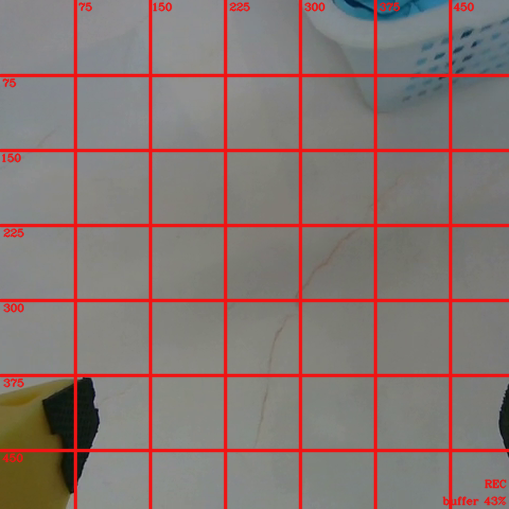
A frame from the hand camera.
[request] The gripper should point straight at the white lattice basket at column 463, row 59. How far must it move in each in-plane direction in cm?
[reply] right: 9.4 cm / up: 6.5 cm
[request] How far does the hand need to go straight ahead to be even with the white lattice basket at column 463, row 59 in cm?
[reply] 19.3 cm
